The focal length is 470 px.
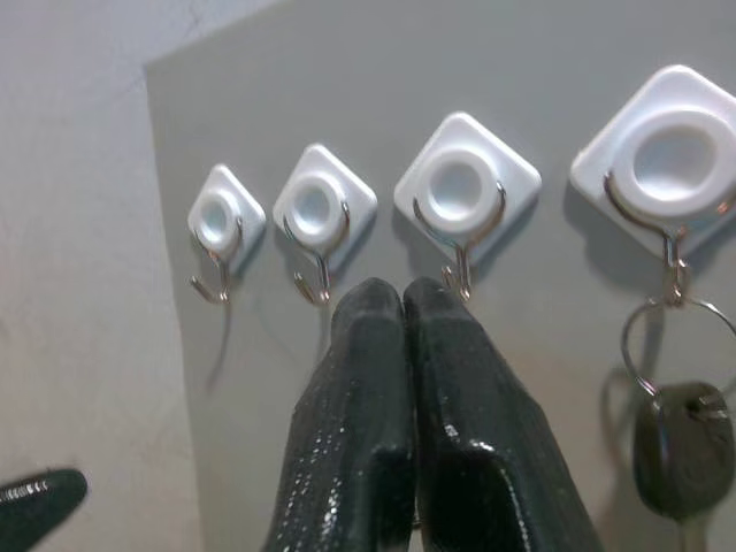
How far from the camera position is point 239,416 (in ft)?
0.82

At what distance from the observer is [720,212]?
0.412 ft

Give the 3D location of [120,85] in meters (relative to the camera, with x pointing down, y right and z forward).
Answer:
(-0.109, -0.147, 0.284)

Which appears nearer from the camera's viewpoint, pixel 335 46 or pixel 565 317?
pixel 565 317

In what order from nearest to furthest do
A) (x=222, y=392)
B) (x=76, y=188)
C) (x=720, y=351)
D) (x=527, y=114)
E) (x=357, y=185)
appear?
(x=720, y=351) < (x=527, y=114) < (x=357, y=185) < (x=222, y=392) < (x=76, y=188)

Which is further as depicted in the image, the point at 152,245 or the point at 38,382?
the point at 38,382

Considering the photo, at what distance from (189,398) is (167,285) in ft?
0.22

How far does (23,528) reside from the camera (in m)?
0.18

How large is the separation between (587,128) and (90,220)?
31.2 cm

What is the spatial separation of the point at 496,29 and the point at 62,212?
32.4 centimetres

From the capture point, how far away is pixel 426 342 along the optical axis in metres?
0.07

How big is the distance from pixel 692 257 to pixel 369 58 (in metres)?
0.13

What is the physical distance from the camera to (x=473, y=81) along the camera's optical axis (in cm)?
16.2

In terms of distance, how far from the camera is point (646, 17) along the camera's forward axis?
0.13 m

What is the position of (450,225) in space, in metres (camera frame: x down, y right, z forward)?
(-0.014, 0.030, 0.164)

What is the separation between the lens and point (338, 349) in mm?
73

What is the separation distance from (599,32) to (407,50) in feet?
0.21

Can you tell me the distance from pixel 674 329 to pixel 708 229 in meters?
0.03

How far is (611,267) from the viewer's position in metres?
0.14

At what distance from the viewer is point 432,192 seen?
0.17 m

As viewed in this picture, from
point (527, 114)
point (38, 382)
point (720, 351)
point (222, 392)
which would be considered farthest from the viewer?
point (38, 382)

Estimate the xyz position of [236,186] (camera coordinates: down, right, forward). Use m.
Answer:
(-0.039, -0.062, 0.227)

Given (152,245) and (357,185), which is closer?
(357,185)
